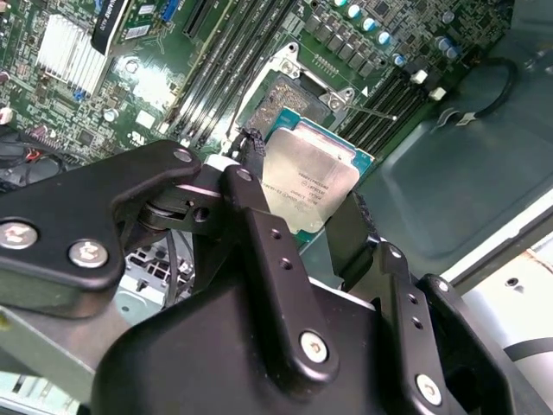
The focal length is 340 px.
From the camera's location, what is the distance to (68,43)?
24.9 centimetres

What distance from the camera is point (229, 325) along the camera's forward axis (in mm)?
68

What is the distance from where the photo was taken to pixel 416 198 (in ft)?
0.791

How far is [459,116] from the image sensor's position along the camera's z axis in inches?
9.72

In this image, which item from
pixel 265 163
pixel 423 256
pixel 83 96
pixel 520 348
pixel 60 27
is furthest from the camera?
pixel 520 348

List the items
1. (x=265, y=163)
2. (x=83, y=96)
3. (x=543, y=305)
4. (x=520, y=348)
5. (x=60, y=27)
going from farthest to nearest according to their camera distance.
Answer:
(x=543, y=305) > (x=520, y=348) > (x=83, y=96) > (x=60, y=27) > (x=265, y=163)

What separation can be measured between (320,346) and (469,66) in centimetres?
27.3

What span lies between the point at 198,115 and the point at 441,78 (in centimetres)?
19.3

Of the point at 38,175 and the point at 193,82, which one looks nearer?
the point at 193,82

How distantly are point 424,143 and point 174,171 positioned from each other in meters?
0.230

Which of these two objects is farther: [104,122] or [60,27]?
[104,122]

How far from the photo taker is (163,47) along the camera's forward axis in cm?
25.7

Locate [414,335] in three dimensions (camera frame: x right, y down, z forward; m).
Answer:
(0.034, 0.032, 0.082)

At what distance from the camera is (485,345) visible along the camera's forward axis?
0.095 metres

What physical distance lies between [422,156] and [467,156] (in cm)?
4.6

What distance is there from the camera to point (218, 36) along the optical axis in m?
0.250

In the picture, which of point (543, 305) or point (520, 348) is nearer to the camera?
point (520, 348)

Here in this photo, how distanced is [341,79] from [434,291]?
19.9cm

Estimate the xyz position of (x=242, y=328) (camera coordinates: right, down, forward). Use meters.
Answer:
(-0.007, 0.025, 0.068)

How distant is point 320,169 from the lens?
149mm

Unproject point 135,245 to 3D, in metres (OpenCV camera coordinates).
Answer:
(-0.041, 0.012, 0.099)

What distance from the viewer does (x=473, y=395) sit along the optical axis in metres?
0.090

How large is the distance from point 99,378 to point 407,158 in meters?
0.272
